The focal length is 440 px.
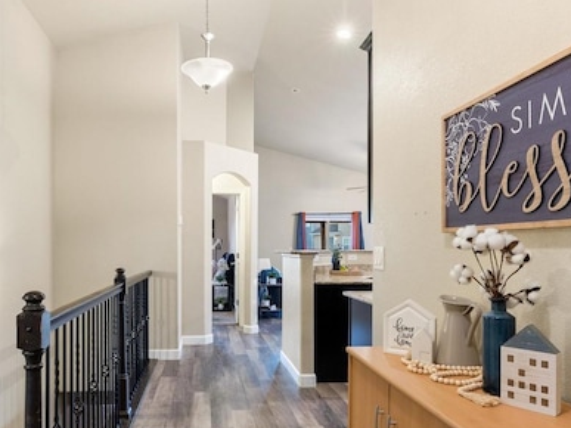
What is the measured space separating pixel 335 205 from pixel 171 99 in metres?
6.70

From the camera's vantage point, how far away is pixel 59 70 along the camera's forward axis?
4.99 metres

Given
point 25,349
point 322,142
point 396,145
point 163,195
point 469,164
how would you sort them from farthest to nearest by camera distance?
1. point 322,142
2. point 163,195
3. point 396,145
4. point 469,164
5. point 25,349

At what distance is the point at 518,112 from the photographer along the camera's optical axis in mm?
1449

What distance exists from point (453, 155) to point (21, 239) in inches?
149

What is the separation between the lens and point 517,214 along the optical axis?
144cm

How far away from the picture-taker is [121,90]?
16.8 ft

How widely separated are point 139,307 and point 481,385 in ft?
11.4

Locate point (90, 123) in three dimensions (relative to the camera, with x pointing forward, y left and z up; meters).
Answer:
(5.01, 2.28, 1.06)

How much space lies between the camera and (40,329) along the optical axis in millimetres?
1337

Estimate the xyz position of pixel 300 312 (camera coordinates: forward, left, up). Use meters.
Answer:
(4.31, -0.13, -0.97)

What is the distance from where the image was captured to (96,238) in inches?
193

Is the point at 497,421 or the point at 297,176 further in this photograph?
the point at 297,176

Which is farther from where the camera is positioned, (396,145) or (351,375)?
(396,145)

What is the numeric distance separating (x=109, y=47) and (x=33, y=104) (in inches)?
51.6

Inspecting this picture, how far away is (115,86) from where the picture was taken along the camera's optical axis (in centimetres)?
511

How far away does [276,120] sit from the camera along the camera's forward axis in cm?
933

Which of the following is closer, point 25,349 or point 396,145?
point 25,349

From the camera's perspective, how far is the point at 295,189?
1116 centimetres

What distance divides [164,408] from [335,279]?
203 centimetres

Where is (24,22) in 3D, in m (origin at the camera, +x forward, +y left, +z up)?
(4.10, 2.50, 1.82)

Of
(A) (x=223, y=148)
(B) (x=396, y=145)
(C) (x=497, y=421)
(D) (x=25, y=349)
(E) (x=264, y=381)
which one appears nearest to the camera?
(C) (x=497, y=421)

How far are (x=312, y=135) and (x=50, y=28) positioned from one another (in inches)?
230
